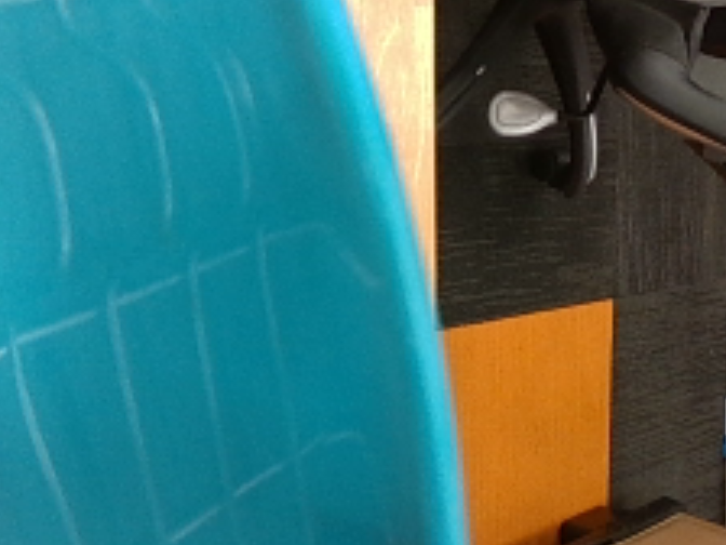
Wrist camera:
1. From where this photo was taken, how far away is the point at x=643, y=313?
165 cm
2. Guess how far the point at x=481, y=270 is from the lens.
142 cm
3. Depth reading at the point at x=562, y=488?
158 cm
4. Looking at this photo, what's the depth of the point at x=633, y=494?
170 cm
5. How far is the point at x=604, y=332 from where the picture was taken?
160 cm
